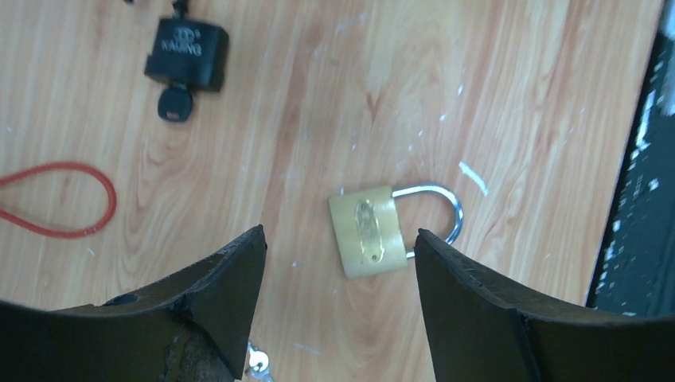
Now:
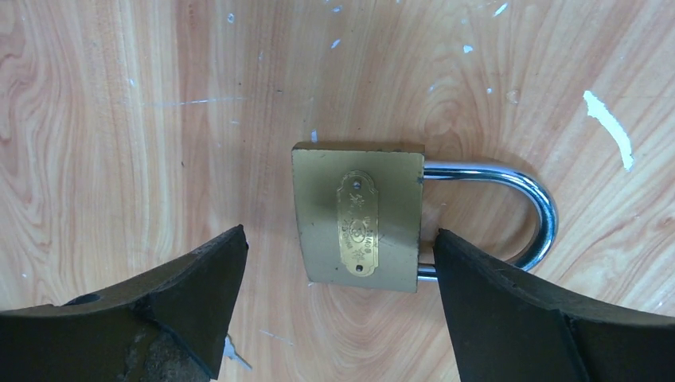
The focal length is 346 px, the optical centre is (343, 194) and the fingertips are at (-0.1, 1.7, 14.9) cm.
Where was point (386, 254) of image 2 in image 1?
[386, 243]
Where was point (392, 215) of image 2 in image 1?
[384, 220]
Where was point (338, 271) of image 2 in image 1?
[362, 264]
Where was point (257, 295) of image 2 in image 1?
[296, 309]
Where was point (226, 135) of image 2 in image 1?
[293, 193]
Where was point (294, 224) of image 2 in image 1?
[328, 244]
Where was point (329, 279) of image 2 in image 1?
[358, 272]
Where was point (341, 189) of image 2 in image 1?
[356, 212]
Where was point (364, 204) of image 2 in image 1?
[369, 218]
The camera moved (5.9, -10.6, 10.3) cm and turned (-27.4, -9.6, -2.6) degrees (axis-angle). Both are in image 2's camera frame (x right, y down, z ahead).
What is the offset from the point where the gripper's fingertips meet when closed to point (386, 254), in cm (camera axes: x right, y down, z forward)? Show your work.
Same point in image 1: (386, 243)
Lens distortion: small
With the camera's turn undone = (386, 243) rotated by (27.4, 9.6, 2.6) degrees = (453, 74)
Parallax in y = 74 − 254 = -180 px
Pixels from centre = 74 − 194 = -120 px
Depth = (focal length × move down − pixels from centre × move ahead) ÷ parallax = (346 × (-10.6) − (-120) × 10.3) ÷ (-180) = (-3667.6 − (-1236)) ÷ (-180) = -2431.6 ÷ (-180) = 13.5 cm
Right of the camera = (x − centre x) × depth ÷ focal length = (386 − 343) × 13.5 ÷ 346 = 1.7 cm
Down from the camera = (y − centre y) × depth ÷ focal length = (254 − 194) × 13.5 ÷ 346 = 2.3 cm
From the fingertips = (right, down, depth) − fingertips = (1.7, 2.3, 13.5) − (-0.1, 1.7, 14.9) = (1.8, 0.6, -1.4) cm
Is that point where the fingertips would close? yes
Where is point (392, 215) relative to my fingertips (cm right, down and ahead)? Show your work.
Same point in image 1: (384, 220)
Lens distortion: small
With the camera's turn undone = (384, 220) rotated by (27.4, 9.6, 2.6) degrees = (455, 47)
Parallax in y = 47 − 215 = -168 px
Pixels from centre = 47 − 194 = -147 px
Depth = (focal length × move down − pixels from centre × move ahead) ÷ parallax = (346 × (-10.6) − (-147) × 10.3) ÷ (-168) = (-3667.6 − (-1514.1)) ÷ (-168) = -2153.5 ÷ (-168) = 12.8 cm
Right of the camera = (x − centre x) × depth ÷ focal length = (392 − 343) × 12.8 ÷ 346 = 1.8 cm
Down from the camera = (y − centre y) × depth ÷ focal length = (215 − 194) × 12.8 ÷ 346 = 0.8 cm
From the fingertips = (right, down, depth) − fingertips = (1.8, 0.8, 12.8) − (-0.1, 1.7, 14.9) = (1.9, -0.9, -2.1) cm
Is that point where the fingertips would close? no
